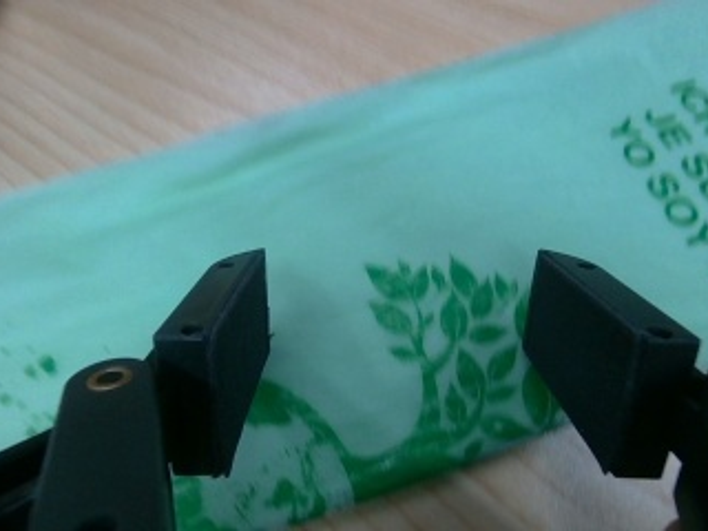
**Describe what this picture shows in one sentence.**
Two black gripper fingers are held open over a pale green, flattened piece of thin material printed with a darker green leafy plant and some lettering, lying on a light wood-grain surface.

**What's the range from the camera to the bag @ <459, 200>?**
127 mm

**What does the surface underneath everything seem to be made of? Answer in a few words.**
Light-coloured wood or wood laminate

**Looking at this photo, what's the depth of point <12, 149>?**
137 mm

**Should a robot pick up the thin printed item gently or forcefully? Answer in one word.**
Gently

